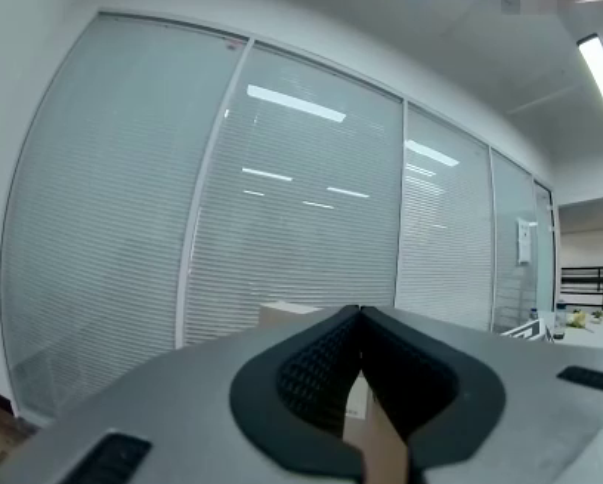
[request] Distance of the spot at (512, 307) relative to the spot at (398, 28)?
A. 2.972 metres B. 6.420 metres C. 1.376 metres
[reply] A
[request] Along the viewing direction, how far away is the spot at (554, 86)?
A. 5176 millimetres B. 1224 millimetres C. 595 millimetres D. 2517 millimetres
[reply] B
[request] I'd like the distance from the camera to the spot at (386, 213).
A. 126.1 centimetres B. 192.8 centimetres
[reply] A
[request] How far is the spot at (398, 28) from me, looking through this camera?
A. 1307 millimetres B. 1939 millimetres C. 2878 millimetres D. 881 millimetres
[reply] A
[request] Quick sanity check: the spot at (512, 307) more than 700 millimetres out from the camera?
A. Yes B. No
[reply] A
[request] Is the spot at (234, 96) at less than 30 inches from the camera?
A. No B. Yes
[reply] A
